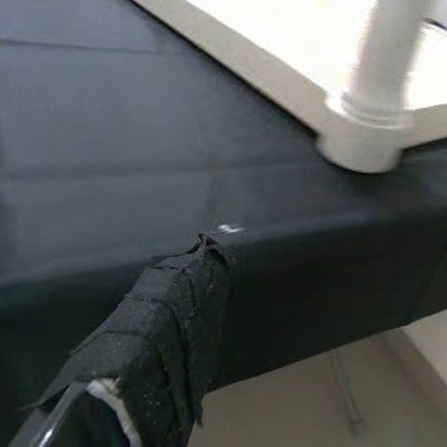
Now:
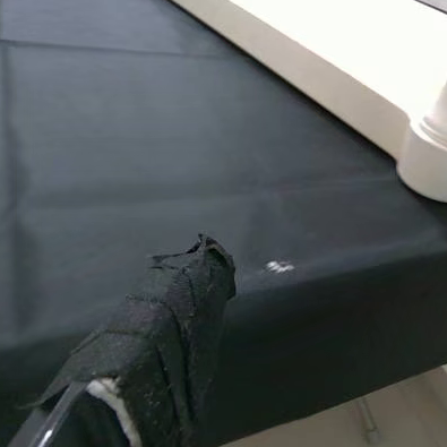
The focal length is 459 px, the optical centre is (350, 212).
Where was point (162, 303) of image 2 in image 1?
on the gripper
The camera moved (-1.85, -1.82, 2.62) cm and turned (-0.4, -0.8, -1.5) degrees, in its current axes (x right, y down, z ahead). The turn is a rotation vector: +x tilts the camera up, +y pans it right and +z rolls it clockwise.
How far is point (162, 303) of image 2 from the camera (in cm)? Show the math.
Same point in image 1: it moves with the camera, so can't triangulate
Depth ~ 7.2 cm
